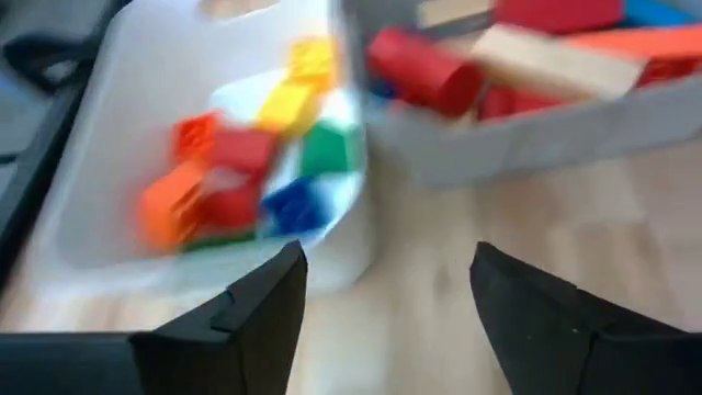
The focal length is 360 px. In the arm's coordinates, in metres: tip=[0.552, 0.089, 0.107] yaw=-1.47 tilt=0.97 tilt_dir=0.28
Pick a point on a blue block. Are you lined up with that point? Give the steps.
Blue block: pixel (293, 206)
Going straight down, the gripper lands at: (419, 329)
Error right in the image ≈ -0.056 m
Error up in the image ≈ 0.059 m
Image right, in the arm's axes = (cos(yaw), sin(yaw)) = (cos(-1.47), sin(-1.47)) = (0.101, -0.995)
Image up, in the arm's axes = (-sin(yaw), cos(yaw)) = (0.995, 0.101)
Move = error right * image right + error up * image up = -0.056 * (0.101, -0.995) + 0.059 * (0.995, 0.101) = (0.053, 0.062) m
New position = tip + move = (0.552, 0.089) + (0.053, 0.062) = (0.605, 0.151) m
Length of the move = sqrt(0.053^2 + 0.062^2) = 0.082 m
Lined up (within 0.02 m)? 0.082 >= 0.02, so no
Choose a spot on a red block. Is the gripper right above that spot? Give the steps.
Red block: pixel (245, 148)
Going straight down, the gripper lands at: (419, 329)
Error right in the image ≈ -0.092 m
Error up in the image ≈ 0.106 m
Image right, in the arm's axes = (cos(yaw), sin(yaw)) = (cos(-1.47), sin(-1.47)) = (0.101, -0.995)
Image up, in the arm's axes = (-sin(yaw), cos(yaw)) = (0.995, 0.101)
Move = error right * image right + error up * image up = -0.092 * (0.101, -0.995) + 0.106 * (0.995, 0.101) = (0.096, 0.102) m
New position = tip + move = (0.552, 0.089) + (0.096, 0.102) = (0.648, 0.191) m
Length of the move = sqrt(0.096^2 + 0.102^2) = 0.140 m
Lined up (within 0.02 m)? 0.140 >= 0.02, so no
